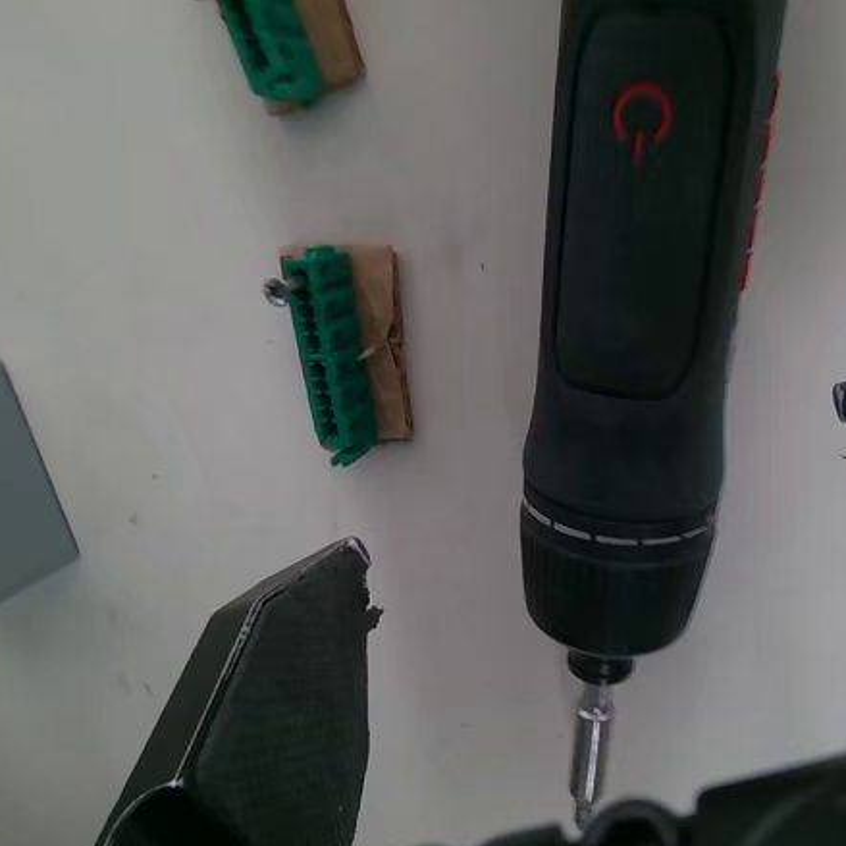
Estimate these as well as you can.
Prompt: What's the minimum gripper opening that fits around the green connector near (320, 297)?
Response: 1.3 cm.

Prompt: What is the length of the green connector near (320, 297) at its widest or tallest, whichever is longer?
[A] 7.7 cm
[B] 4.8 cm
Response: [B] 4.8 cm

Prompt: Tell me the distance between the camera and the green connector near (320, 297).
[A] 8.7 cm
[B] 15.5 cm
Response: [B] 15.5 cm

